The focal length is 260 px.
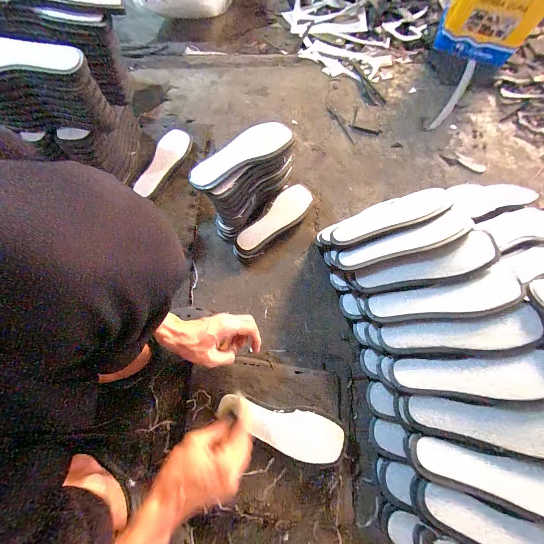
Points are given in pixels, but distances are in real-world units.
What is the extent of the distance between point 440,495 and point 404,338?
0.231 m

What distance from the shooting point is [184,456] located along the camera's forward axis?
0.342 metres

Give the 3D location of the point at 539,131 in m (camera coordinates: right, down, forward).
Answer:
(0.790, -0.415, 0.799)

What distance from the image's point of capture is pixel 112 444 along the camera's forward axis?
0.456m

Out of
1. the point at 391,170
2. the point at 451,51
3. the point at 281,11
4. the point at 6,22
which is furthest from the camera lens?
the point at 281,11

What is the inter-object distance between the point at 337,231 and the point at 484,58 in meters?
0.844

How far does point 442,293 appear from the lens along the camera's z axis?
1.549 feet

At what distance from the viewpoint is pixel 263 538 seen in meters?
0.453

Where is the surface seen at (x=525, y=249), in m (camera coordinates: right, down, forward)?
(0.486, -0.043, 0.516)

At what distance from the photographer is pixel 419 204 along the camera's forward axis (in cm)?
53.5

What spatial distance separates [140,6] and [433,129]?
3.268 feet

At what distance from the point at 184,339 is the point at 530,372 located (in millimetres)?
531

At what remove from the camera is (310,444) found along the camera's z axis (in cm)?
46.4

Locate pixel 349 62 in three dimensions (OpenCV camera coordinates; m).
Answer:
(0.257, -0.702, 0.882)

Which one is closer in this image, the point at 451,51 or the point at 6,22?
the point at 6,22

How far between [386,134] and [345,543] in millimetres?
956

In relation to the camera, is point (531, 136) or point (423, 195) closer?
point (423, 195)

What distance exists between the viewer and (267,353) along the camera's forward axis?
1.794 ft

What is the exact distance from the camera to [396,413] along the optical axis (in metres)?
0.473

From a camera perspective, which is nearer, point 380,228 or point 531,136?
point 380,228

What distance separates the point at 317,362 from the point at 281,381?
84 millimetres

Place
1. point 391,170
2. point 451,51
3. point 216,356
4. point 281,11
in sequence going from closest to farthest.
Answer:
point 216,356
point 391,170
point 451,51
point 281,11

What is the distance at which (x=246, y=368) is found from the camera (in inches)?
20.53
